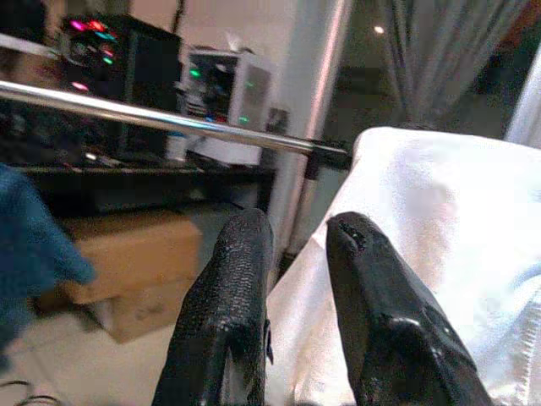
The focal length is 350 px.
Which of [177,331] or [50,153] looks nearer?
[177,331]

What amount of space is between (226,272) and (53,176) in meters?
0.99

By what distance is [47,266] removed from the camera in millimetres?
531

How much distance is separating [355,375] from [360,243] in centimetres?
2.7

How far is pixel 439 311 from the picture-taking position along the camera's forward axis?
6.2 cm

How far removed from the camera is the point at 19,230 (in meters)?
0.48

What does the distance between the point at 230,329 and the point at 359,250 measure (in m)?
0.03

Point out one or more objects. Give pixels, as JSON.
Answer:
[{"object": "rail", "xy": [170, 123]}]

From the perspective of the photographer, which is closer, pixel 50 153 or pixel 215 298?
pixel 215 298

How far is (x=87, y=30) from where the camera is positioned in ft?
3.29

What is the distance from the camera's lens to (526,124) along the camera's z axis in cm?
115.6

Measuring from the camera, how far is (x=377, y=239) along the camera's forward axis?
0.244ft

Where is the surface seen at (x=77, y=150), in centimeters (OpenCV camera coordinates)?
(-56.3, -15.5, 97.9)

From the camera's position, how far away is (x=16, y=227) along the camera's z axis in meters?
0.48

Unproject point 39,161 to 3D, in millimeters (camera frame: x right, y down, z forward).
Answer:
(-608, -112, 884)

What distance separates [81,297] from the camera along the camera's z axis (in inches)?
41.38

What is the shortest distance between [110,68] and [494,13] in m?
1.31
